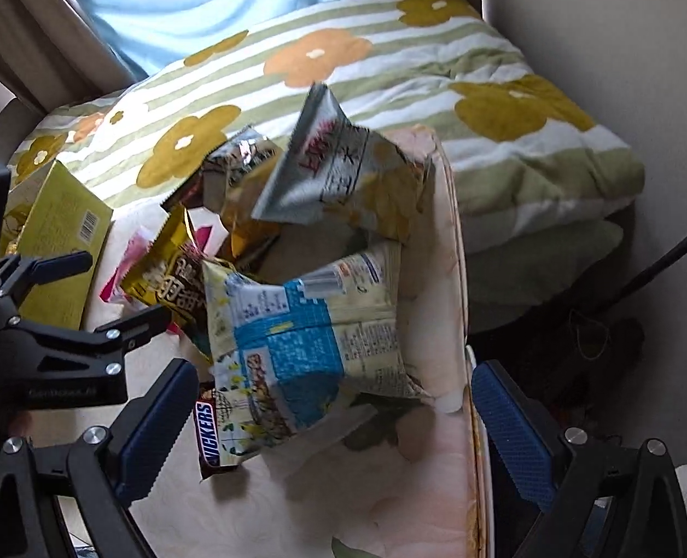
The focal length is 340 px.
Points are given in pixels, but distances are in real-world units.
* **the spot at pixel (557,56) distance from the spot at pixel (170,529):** 1119 mm
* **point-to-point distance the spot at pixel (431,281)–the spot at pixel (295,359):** 124 mm
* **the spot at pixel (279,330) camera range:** 157 mm
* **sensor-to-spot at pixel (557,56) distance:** 594 mm
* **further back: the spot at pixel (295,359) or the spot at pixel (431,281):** The spot at pixel (431,281)
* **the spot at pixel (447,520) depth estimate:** 166 mm
